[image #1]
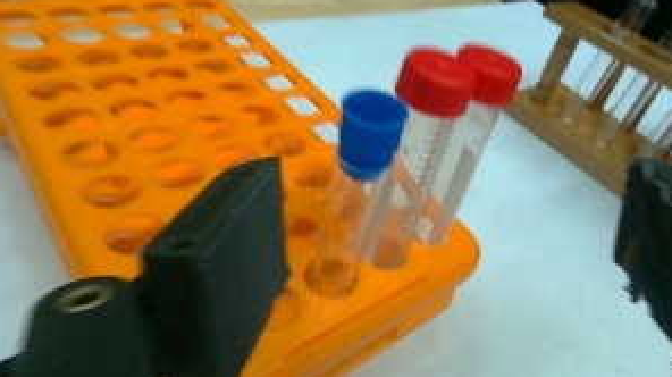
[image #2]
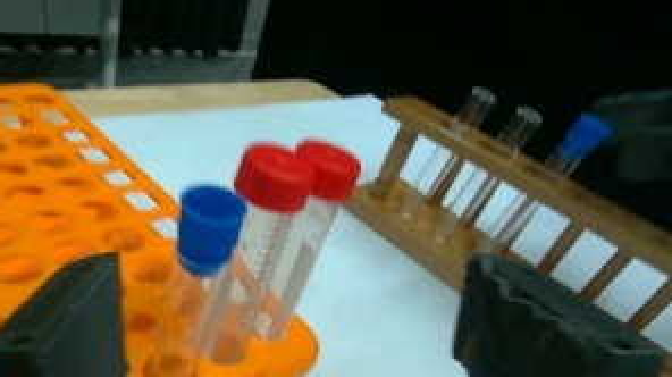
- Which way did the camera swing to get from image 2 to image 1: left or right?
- left
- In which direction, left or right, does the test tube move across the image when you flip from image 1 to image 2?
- left
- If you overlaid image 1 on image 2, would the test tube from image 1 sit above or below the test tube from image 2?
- above
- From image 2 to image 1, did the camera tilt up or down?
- down
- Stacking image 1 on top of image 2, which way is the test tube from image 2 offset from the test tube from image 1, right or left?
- left
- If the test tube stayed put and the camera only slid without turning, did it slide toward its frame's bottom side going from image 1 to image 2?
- no
